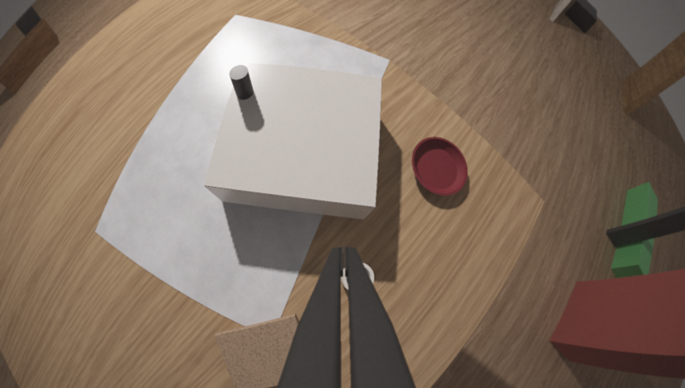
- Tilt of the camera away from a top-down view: 17 deg
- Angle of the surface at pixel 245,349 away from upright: 90 deg
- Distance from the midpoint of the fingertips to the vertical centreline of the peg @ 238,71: 7.9 in
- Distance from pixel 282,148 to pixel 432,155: 7.8 in
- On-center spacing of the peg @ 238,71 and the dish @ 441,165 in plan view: 9.8 in
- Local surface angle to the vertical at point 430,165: 90 deg
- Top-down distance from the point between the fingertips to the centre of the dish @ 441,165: 7.3 in
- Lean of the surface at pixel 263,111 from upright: 90 deg
